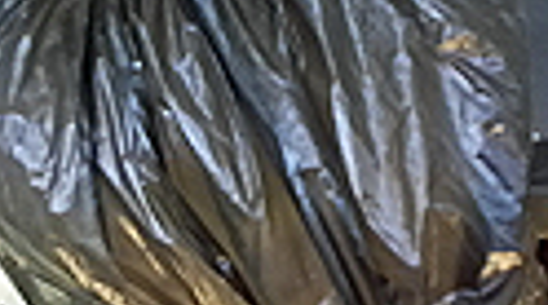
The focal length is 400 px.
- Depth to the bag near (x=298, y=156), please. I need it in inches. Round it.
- 5 inches
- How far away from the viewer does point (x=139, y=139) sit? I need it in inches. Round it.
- 5 inches
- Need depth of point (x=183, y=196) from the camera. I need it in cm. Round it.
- 14 centimetres
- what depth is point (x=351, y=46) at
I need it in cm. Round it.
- 12 centimetres
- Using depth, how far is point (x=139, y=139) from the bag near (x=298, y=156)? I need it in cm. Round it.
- 6 centimetres
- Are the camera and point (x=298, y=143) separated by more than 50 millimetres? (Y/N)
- Y
